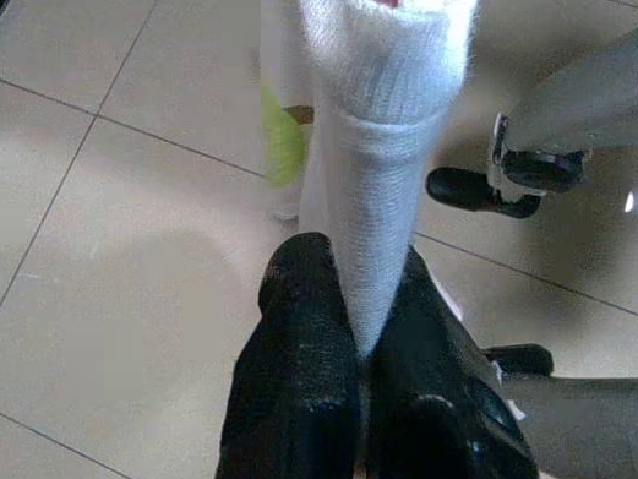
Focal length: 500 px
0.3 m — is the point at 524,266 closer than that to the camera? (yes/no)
no
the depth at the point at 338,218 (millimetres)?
The point at 338,218 sits about 61 mm away.
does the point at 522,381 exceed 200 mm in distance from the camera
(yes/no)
yes
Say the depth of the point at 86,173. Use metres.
0.874 m, roughly.
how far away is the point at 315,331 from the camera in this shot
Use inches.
2.5 in, roughly.
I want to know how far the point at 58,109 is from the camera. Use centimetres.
About 89.8 cm from the camera.
